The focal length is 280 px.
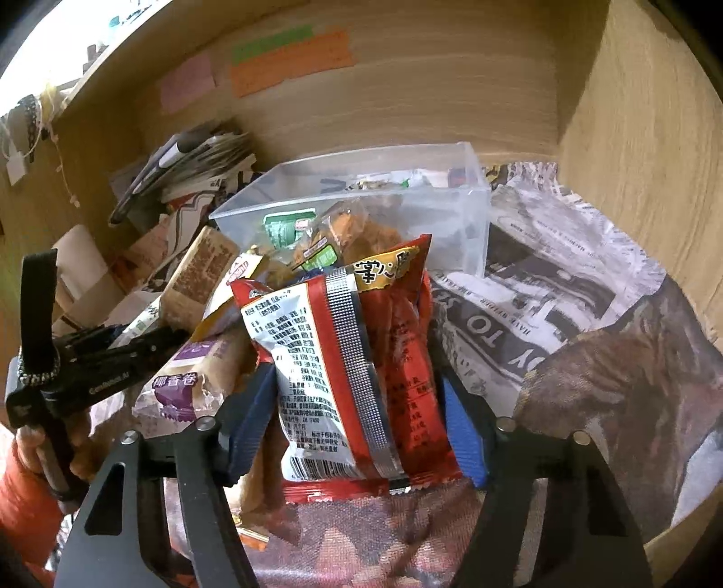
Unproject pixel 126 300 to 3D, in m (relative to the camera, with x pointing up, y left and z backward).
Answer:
(-0.003, 0.321, -0.292)

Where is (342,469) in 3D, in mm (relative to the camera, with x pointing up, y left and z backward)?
(-66, 5, -92)

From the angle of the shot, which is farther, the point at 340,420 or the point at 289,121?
the point at 289,121

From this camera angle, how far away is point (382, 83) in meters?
0.320

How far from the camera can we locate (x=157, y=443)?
0.061m

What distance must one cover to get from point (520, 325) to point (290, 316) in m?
0.138

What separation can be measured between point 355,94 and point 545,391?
0.431m

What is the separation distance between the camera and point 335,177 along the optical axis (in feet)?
1.226

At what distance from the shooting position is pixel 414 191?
180 mm

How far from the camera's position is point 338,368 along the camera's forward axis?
0.093m

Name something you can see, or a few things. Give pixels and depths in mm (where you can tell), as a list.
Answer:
- red packet (362, 361): 92 mm
- clear tub (362, 200)

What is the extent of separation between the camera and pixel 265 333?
0.342ft

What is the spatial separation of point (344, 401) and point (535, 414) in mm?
94

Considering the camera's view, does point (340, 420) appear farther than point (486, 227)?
No

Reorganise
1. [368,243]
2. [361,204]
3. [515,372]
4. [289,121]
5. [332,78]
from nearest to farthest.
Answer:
[515,372] < [368,243] < [361,204] < [332,78] < [289,121]

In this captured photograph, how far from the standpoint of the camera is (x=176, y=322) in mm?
173

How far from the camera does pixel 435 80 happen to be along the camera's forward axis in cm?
30.1

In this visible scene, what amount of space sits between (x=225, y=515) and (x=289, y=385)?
0.061m
